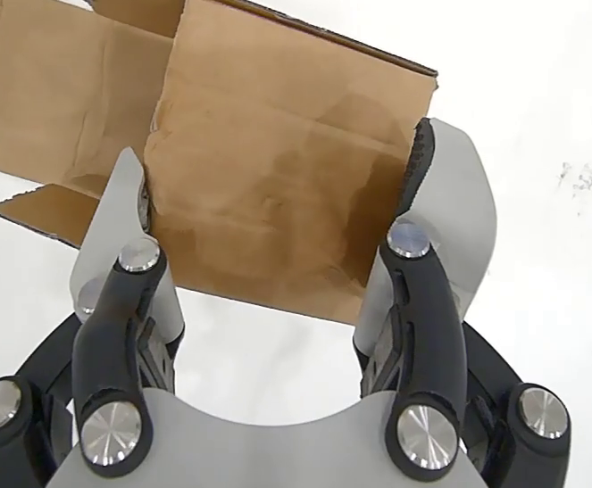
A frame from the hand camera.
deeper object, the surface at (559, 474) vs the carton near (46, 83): the carton near (46, 83)
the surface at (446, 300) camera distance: 0.080 metres
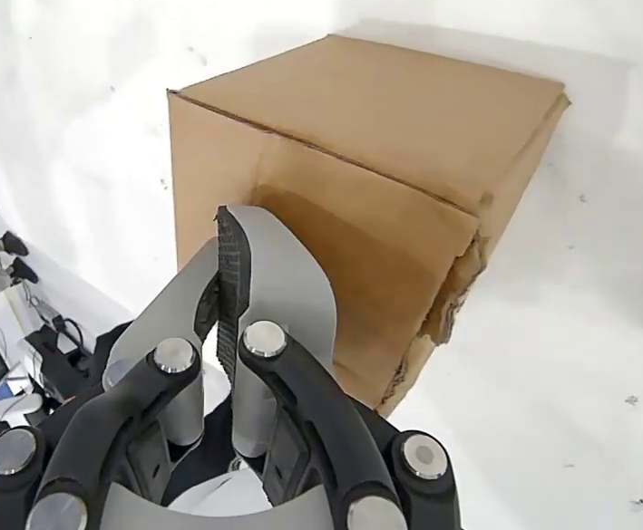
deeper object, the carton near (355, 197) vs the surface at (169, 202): the surface at (169, 202)
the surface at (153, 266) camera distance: 0.345 metres
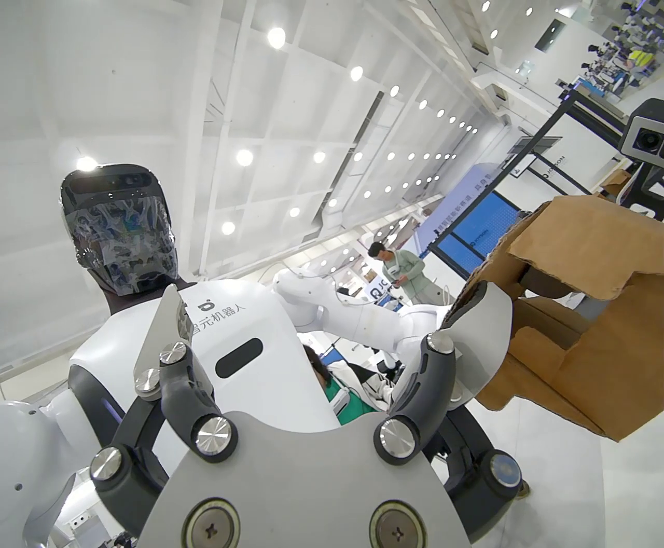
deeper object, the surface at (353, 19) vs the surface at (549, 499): the surface at (353, 19)
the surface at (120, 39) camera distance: 2.022 metres
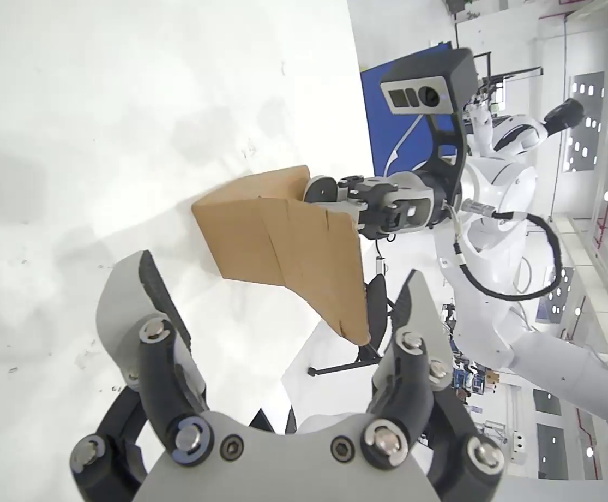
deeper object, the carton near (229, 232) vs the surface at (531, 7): the surface at (531, 7)
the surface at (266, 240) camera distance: 0.198 metres
